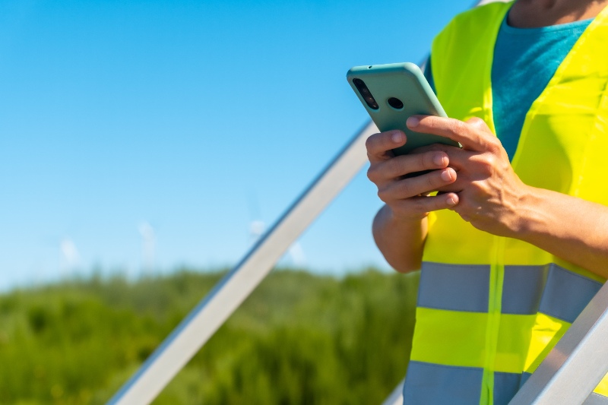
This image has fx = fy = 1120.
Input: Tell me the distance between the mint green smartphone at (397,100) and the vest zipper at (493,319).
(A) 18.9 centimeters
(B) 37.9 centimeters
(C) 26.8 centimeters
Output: C
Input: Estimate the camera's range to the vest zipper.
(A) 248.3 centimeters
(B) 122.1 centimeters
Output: B
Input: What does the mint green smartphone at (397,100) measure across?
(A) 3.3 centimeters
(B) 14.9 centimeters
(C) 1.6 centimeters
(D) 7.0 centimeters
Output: D
